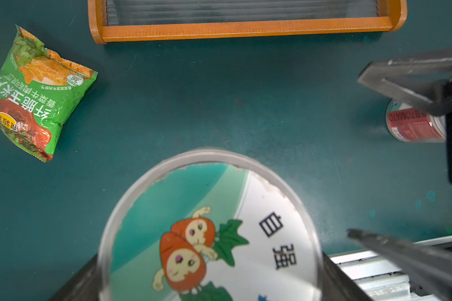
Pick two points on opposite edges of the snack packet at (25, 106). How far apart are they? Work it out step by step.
Physical span ~ 13.1 cm
Edge pixels: (8, 137), (57, 53)
Span in pixels = sqrt((57 - 8)**2 + (137 - 53)**2) = 97 px
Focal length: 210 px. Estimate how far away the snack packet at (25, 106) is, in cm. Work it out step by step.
Depth = focal length * physical span / span in pixels = 210 * 13.1 / 97 = 28.4 cm
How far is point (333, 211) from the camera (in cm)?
35.9
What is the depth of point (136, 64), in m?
0.343
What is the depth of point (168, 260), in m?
0.065
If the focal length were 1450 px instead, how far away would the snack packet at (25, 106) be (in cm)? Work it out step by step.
Depth = focal length * physical span / span in pixels = 1450 * 13.1 / 97 = 195.8 cm
